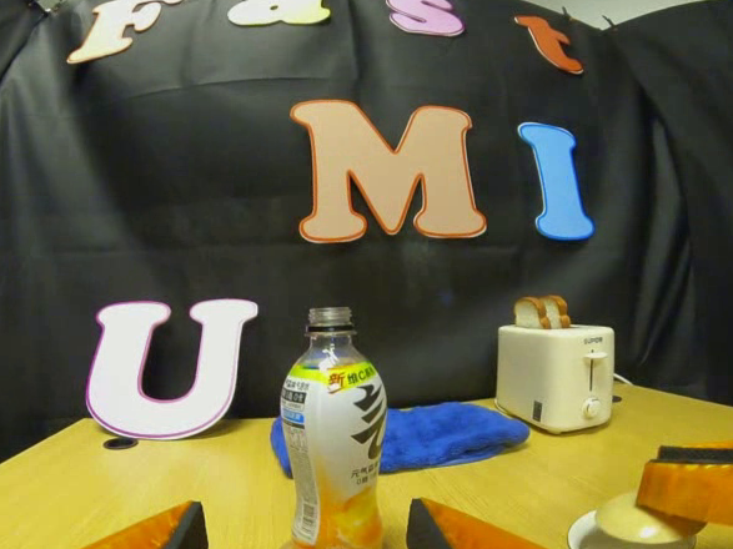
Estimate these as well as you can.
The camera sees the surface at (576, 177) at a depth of 30.5 inches.
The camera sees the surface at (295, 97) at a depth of 28.1 inches.
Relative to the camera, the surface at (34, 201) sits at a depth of 21.3 inches.
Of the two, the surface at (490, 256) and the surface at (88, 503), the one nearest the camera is the surface at (88, 503).
